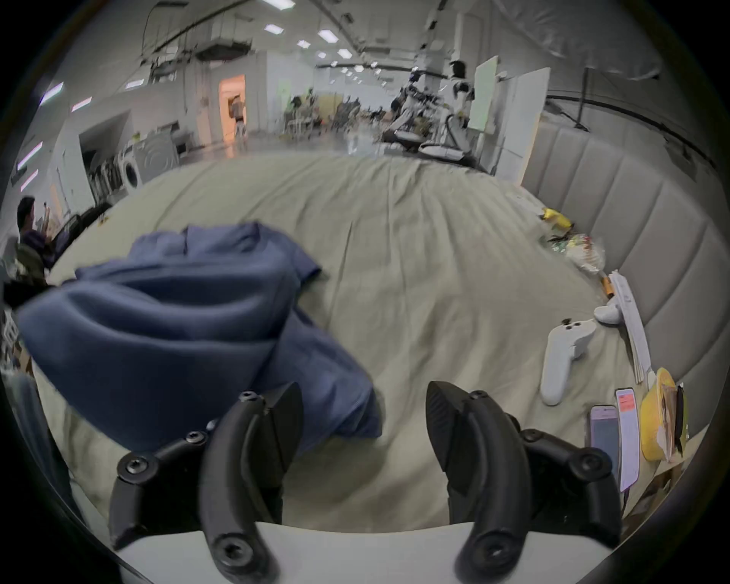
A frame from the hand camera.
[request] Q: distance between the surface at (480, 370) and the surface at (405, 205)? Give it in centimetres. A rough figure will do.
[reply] 34
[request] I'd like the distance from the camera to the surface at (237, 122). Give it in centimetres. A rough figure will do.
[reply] 442
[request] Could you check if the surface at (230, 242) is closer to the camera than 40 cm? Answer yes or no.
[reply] yes
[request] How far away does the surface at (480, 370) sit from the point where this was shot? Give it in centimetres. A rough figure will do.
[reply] 18
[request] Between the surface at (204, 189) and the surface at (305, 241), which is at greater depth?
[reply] surface at (204, 189)
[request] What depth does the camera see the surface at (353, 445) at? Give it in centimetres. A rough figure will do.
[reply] 13
